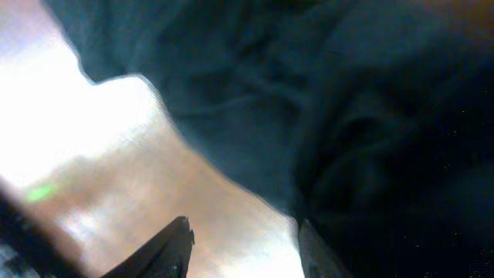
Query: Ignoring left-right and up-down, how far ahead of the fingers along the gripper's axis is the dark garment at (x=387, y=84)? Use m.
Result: 0.042m
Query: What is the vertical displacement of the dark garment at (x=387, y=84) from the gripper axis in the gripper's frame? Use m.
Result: 0.046m up
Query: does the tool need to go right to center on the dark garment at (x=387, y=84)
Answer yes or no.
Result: yes
